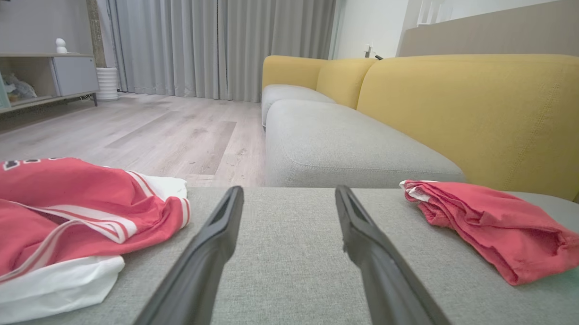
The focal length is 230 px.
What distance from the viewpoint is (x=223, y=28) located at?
3.143 meters

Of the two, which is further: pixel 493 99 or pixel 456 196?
pixel 493 99

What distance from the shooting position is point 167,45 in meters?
3.119

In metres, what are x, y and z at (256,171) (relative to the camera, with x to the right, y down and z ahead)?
(-0.183, 0.051, 1.289)

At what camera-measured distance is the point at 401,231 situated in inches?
10.95

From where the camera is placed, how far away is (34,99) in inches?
66.37

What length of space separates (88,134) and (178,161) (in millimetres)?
839

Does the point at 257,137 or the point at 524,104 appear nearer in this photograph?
the point at 524,104

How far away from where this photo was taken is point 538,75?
1.846ft

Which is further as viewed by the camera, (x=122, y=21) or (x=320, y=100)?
(x=122, y=21)

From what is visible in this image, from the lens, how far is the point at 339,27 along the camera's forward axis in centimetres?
299.6

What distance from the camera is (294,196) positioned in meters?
0.347

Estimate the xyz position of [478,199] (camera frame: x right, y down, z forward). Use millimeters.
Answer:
(228, 45, 272)

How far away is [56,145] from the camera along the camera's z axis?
132.8 cm

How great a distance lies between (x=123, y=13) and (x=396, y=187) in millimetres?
3883

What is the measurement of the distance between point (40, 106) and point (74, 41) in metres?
0.798

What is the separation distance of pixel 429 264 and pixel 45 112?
115.18 inches

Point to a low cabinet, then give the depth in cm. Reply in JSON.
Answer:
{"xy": [32, 75], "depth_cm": 175.8}

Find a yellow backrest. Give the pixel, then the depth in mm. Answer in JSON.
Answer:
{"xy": [481, 112], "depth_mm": 691}
